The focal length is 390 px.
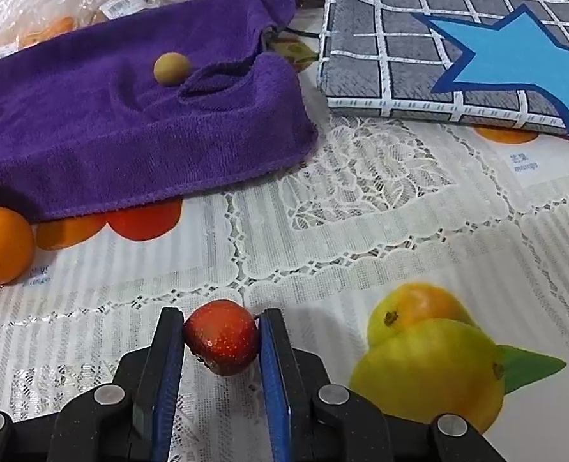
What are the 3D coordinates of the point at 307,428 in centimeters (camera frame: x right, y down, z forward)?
(0.6, 3.9, 7.2)

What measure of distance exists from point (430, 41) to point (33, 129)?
288 millimetres

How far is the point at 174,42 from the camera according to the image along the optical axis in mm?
296

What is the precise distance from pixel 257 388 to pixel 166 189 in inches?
3.90

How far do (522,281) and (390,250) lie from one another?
0.058 meters

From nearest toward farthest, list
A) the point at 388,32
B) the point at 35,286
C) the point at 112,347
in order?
the point at 112,347
the point at 35,286
the point at 388,32

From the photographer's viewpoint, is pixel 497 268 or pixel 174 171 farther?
pixel 174 171

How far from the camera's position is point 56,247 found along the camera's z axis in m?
0.171

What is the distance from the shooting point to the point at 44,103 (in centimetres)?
26.8

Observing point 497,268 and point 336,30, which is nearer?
point 497,268

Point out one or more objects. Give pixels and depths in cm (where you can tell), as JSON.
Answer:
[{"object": "small red fruit", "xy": [220, 346], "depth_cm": 10.8}, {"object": "lace tablecloth", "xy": [373, 233]}]

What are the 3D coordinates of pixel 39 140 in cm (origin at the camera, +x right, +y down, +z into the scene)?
(-16.9, -6.4, 23.1)

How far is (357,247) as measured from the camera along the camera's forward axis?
6.12 inches

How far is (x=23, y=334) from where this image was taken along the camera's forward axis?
0.138 meters

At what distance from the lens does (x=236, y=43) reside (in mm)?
272

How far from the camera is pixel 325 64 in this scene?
214 millimetres

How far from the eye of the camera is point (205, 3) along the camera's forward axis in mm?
288

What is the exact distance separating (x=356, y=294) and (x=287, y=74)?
11.2cm
